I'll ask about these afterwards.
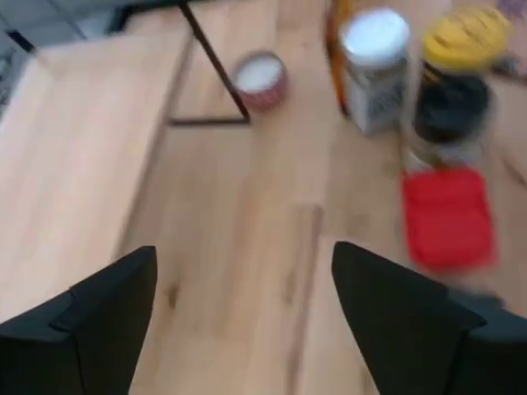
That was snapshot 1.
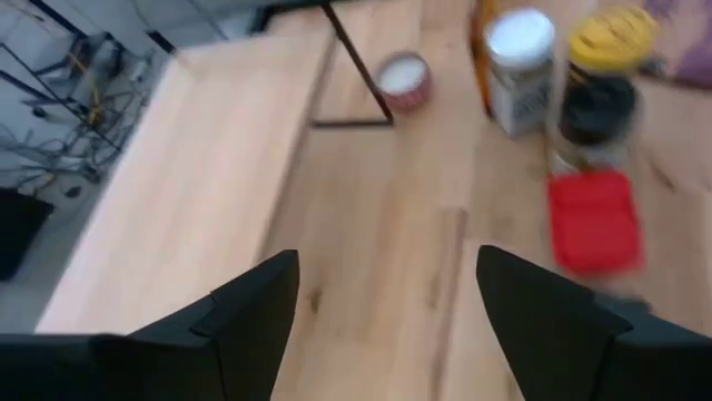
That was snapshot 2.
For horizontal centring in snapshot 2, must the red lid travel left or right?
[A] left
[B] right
[A]
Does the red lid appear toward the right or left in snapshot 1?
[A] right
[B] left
[A]
